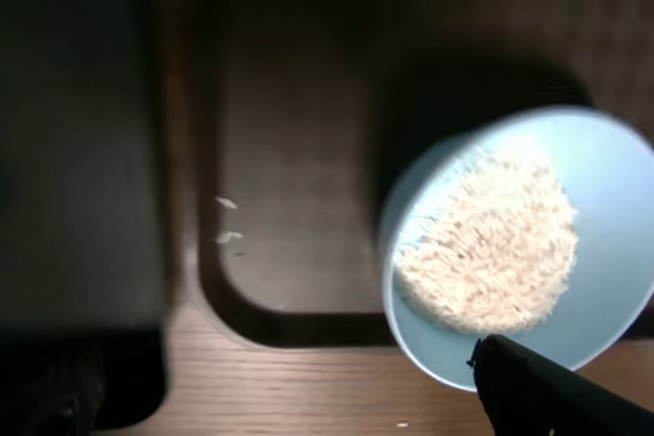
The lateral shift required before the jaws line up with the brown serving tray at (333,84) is 2.1 centimetres to the right.
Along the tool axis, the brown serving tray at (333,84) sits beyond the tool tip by 10.7 centimetres.
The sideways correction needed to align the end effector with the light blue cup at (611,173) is 13.6 centimetres to the right.
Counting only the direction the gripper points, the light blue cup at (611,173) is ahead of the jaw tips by 8.4 centimetres.
